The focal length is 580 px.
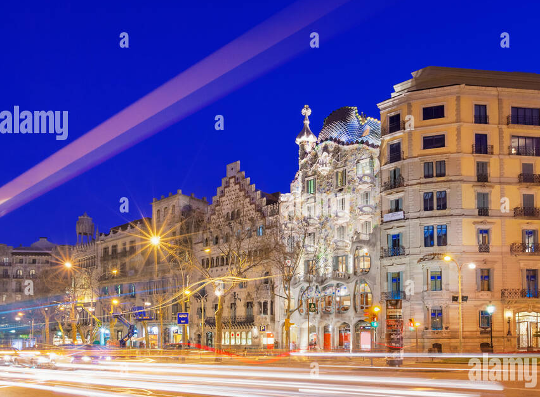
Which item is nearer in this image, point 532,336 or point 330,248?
point 532,336

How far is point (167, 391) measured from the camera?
69.0 feet

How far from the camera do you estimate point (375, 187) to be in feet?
189

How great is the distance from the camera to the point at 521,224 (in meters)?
51.5

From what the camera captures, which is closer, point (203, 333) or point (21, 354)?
point (21, 354)

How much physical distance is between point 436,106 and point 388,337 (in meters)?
21.9

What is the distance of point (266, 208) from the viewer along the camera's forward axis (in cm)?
6660

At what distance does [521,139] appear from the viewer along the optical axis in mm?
52863

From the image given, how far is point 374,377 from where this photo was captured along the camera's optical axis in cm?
2524

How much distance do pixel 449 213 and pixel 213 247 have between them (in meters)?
32.1

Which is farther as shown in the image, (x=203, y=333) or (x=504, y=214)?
(x=203, y=333)

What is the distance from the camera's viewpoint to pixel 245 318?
6719cm

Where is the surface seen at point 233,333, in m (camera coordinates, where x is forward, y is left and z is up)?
(69.42, 4.30, -16.10)

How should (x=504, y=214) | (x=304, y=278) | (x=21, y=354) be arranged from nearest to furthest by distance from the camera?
1. (x=21, y=354)
2. (x=504, y=214)
3. (x=304, y=278)

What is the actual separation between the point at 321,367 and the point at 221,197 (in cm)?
4120

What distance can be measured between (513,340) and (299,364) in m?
21.4

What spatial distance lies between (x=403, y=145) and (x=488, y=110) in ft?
27.3

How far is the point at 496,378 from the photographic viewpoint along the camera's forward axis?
22674 mm

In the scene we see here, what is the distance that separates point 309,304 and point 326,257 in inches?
389

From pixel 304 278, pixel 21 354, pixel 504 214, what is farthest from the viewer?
pixel 304 278

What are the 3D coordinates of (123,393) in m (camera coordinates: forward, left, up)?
(20.93, 5.22, -6.97)

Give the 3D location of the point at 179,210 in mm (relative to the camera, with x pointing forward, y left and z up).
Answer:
(77450, 11764, -1667)

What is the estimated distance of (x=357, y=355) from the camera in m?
40.0
